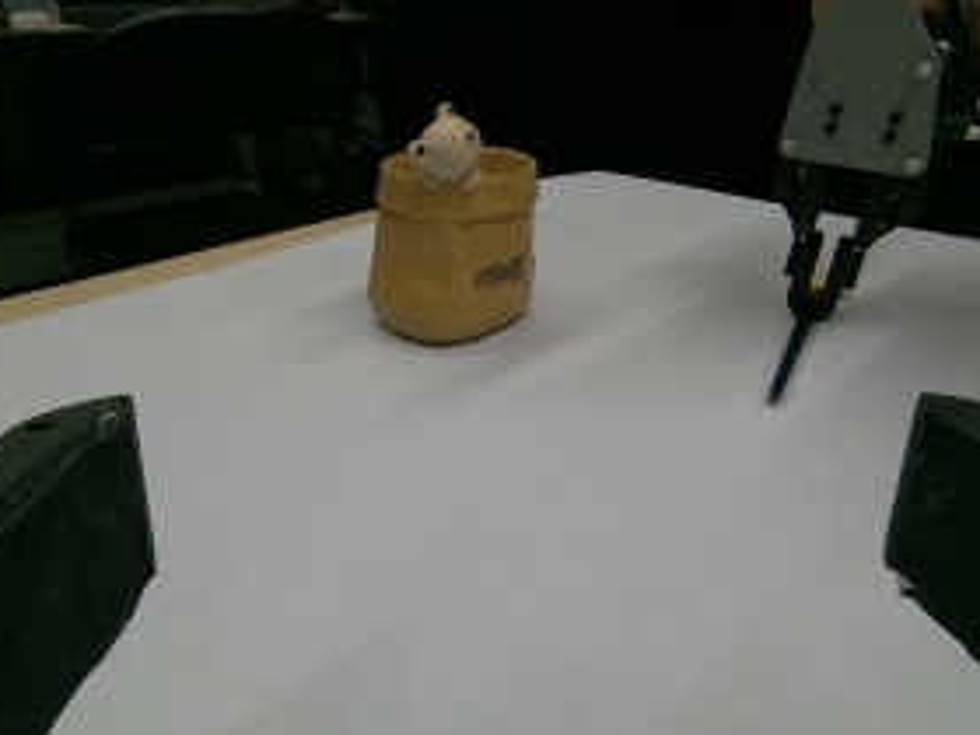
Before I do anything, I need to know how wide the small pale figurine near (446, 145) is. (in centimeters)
About 2.9 centimeters.

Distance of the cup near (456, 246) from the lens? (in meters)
Roughly 0.342 meters.

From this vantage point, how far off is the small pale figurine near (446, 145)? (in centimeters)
It's about 31.5 centimeters away.

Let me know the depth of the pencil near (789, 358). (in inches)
Roughly 13.9 inches from the viewpoint.

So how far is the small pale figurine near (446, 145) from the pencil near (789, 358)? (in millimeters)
184 millimeters or so.

